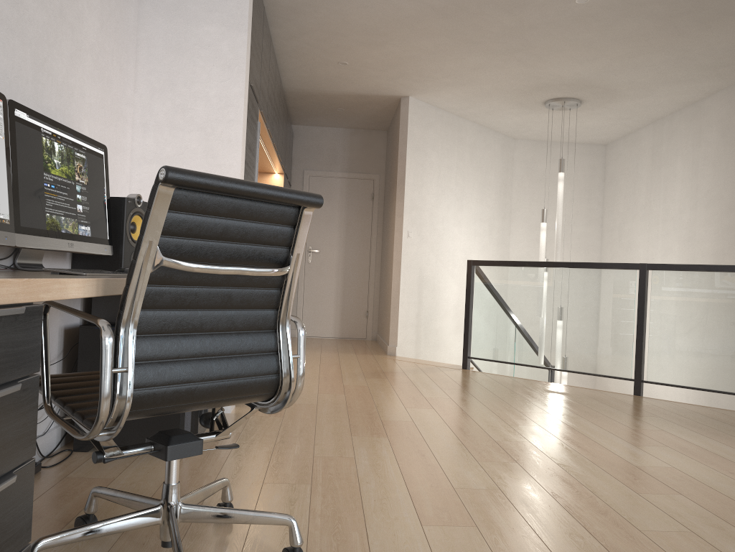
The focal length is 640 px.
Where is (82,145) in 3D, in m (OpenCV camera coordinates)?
(-1.10, -0.50, 2.46)

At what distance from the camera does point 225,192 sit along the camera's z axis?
1428mm

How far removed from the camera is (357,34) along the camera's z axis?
16.4 ft

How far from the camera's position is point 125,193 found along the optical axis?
3.44 meters

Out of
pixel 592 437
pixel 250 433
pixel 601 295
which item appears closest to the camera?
pixel 250 433

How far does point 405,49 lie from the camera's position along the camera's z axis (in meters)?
5.30

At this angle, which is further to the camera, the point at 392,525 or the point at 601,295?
the point at 601,295

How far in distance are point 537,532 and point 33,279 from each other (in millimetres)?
1656

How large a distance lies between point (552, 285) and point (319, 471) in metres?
3.34

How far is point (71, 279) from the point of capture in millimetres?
1278

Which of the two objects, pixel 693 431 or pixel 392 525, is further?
pixel 693 431

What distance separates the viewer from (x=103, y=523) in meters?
1.55

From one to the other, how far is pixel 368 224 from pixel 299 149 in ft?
4.25

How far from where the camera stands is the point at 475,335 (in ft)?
19.0

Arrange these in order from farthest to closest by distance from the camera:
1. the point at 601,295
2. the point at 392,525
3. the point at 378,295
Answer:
the point at 378,295 → the point at 601,295 → the point at 392,525

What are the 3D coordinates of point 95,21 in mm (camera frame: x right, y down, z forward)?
(-1239, -1157, 2894)

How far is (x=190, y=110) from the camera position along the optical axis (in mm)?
3526

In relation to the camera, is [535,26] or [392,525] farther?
[535,26]

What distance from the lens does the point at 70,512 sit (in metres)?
2.00

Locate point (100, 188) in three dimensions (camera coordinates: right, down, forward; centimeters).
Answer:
(-109, -36, 260)

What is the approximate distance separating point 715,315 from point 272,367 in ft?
12.8

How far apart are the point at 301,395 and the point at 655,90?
4.48m

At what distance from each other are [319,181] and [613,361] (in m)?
4.47
